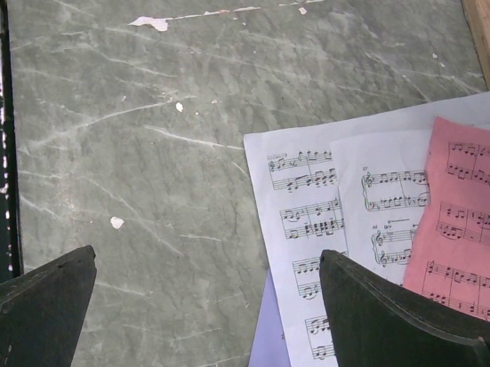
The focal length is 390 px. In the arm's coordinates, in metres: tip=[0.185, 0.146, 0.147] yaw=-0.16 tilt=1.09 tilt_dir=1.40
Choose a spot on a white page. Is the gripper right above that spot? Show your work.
White page: at (297, 208)
Spot straight below the gripper: (206, 277)
Error right in the picture: about 0.069 m
Error up in the picture: about 0.053 m
Picture right, in the arm's axes = (cos(yaw), sin(yaw)) = (cos(-0.16), sin(-0.16)) = (0.987, -0.159)
Picture up, in the arm's axes = (-sin(yaw), cos(yaw)) = (0.159, 0.987)
Move = error right * picture right + error up * picture up = 0.069 * (0.987, -0.159) + 0.053 * (0.159, 0.987) = (0.077, 0.041) m
New position = tip + move = (0.185, 0.146) + (0.077, 0.041) = (0.262, 0.187) m
Distance to move = sqrt(0.077^2 + 0.041^2) = 0.087 m
Lined up (within 0.02 m)? 0.087 >= 0.02, so no
